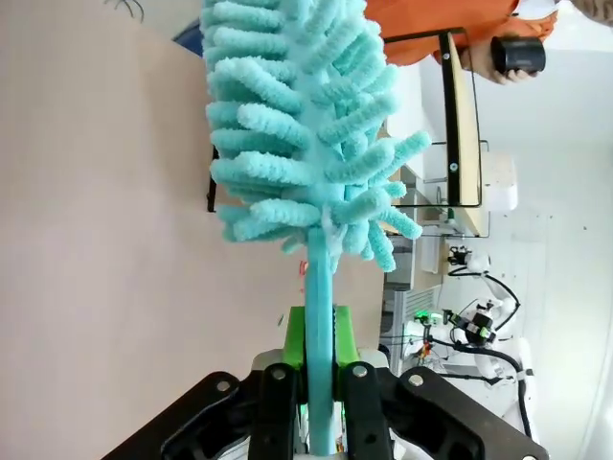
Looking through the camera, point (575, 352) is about 273 cm away.
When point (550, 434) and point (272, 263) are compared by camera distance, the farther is point (550, 434).
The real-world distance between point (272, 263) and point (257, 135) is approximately 52 cm.
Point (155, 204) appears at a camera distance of 41 cm.
